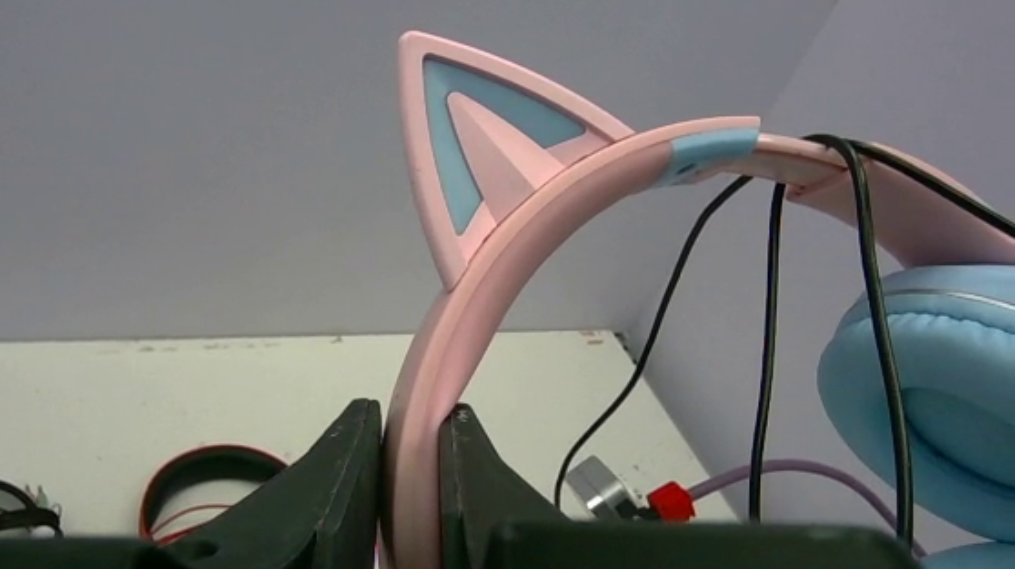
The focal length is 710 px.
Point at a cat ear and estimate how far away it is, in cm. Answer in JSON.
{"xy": [492, 128], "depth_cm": 14.5}
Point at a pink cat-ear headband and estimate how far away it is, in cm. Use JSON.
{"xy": [515, 160], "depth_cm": 14.4}
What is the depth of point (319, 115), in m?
0.698
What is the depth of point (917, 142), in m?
0.732
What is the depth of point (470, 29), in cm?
68.5
